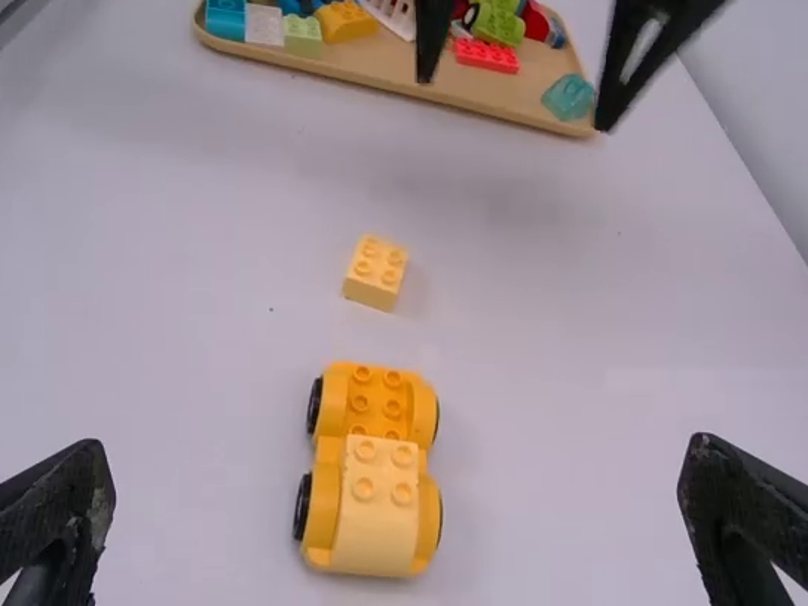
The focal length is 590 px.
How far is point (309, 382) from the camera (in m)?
0.301
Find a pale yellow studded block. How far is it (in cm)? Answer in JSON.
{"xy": [378, 268], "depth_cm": 34.0}
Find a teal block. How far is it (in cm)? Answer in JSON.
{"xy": [568, 100], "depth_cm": 53.7}
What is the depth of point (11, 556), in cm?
7.1
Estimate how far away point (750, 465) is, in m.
0.078
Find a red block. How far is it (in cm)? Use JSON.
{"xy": [473, 52], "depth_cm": 56.4}
